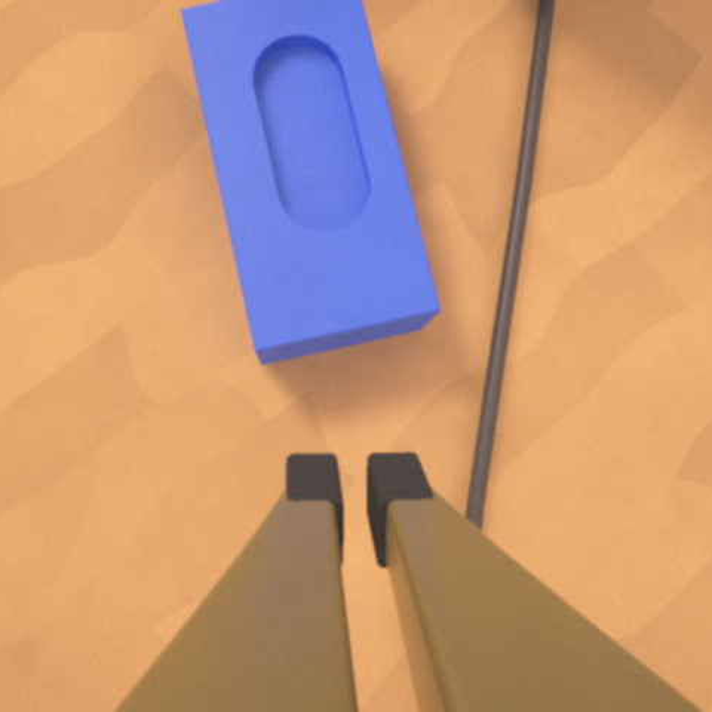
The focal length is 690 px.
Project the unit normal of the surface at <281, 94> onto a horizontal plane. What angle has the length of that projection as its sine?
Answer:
0 degrees.
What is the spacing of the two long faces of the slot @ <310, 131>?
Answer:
2.2 cm.
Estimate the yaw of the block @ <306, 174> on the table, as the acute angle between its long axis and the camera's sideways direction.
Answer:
77 degrees.
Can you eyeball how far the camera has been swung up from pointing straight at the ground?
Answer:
9 degrees.
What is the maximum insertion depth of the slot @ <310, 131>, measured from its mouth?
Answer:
0.5 cm.
